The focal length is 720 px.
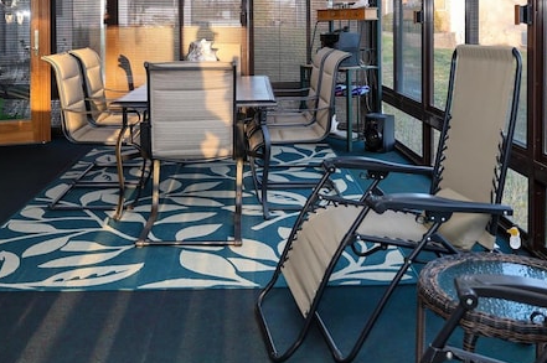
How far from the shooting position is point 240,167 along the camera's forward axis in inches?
181

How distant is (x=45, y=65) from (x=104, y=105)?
1.88m

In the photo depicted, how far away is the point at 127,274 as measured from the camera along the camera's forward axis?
3.73 metres

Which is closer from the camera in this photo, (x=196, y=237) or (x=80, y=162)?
(x=196, y=237)

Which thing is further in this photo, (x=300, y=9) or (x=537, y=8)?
(x=300, y=9)

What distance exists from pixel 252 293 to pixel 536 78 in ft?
6.55

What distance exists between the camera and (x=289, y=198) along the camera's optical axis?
212 inches

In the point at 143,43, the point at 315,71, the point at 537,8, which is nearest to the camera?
the point at 537,8

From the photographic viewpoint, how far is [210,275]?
12.2 ft

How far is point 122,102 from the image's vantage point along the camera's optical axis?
5.00 metres

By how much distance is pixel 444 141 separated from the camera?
10.9 ft

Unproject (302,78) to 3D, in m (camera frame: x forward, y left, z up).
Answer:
(8.68, -0.34, 1.24)

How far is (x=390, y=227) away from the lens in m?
2.99

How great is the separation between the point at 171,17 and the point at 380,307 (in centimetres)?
685

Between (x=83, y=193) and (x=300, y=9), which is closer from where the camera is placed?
(x=83, y=193)

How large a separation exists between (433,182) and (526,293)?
1.88 meters

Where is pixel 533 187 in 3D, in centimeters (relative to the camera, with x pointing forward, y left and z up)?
(407, -147, -4)

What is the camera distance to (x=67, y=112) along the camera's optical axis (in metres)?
5.13

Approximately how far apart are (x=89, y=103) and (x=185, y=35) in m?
2.94

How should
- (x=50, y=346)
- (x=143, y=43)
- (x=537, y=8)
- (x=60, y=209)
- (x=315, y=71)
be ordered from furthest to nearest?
(x=143, y=43) > (x=315, y=71) > (x=60, y=209) > (x=537, y=8) > (x=50, y=346)

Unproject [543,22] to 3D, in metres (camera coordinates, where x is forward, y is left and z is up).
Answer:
(3.92, -1.48, 0.87)

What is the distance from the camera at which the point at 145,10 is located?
8.64 m

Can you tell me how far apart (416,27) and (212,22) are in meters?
2.93
